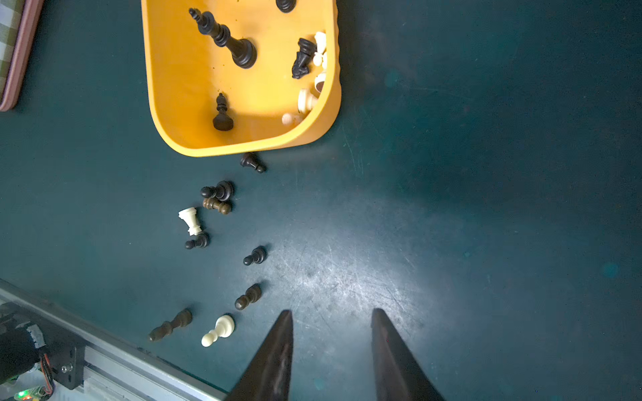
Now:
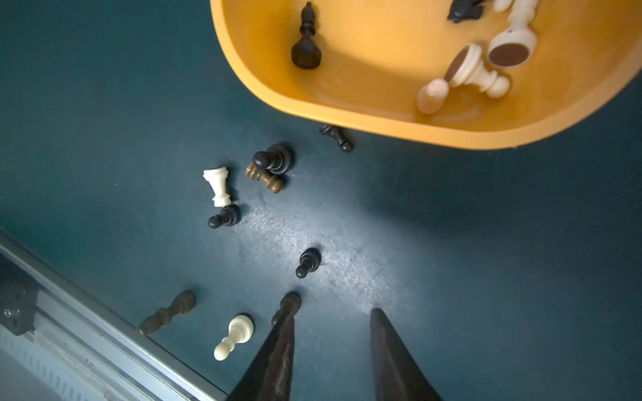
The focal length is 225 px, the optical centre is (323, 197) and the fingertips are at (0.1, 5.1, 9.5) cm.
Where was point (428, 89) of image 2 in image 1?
[282, 120]
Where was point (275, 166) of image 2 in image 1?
[219, 195]
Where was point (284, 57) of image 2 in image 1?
[211, 128]
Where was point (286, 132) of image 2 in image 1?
[225, 173]
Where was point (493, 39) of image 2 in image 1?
[315, 80]
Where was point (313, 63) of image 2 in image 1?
[228, 126]
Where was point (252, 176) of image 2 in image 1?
[208, 207]
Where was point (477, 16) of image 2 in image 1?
[308, 71]
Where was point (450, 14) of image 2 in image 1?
[293, 75]
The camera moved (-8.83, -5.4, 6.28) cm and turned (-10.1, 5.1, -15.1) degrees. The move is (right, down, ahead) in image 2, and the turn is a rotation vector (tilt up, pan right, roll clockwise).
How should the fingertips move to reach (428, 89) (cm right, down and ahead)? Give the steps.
Match in image 1: (282, 120)
Lens distortion: small
Without the rotation = (282, 120) rotated by (10.1, -5.1, 15.1) degrees = (286, 59)
Shift in x = 286 − 428 = -142 px
Pixels from centre = 286 − 323 = -37 px
Depth = (focal length × move right − pixels from centre × move ahead) / shift = (225 × (-8.83) − (-37) × 6.28) / (-142) = (-1986.75 − (-232.36)) / (-142) = -1754.39 / (-142) = 12.4 cm
Right of the camera ≈ 5.8 cm
Down from the camera ≈ -5.5 cm
Offset = (right, down, depth) − fingertips = (5.8, -5.5, 12.4) − (0.1, 5.1, 9.5) = (5.7, -10.6, 2.9) cm
If I closed now, would that point be between the fingertips? no
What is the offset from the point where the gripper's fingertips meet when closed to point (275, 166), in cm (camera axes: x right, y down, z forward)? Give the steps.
Match in image 1: (219, 195)
Lens distortion: small
Without the rotation = (219, 195) rotated by (10.1, -5.1, 15.1) degrees = (200, 122)
Shift in x = 200 − 275 = -75 px
Pixels from centre = 200 − 323 = -123 px
Depth = (focal length × move right − pixels from centre × move ahead) / shift = (225 × (-8.83) − (-123) × 6.28) / (-75) = (-1986.75 − (-772.44)) / (-75) = -1214.31 / (-75) = 16.2 cm
Right of the camera = (x − centre x) × depth / focal length = (275 − 323) × 16.2 / 225 = -3.5 cm
Down from the camera = (y − centre y) × depth / focal length = (166 − 197) × 16.2 / 225 = -2.2 cm
Offset = (right, down, depth) − fingertips = (-3.5, -2.2, 16.2) − (0.1, 5.1, 9.5) = (-3.6, -7.3, 6.7) cm
If I closed now, would that point be between the fingertips? no
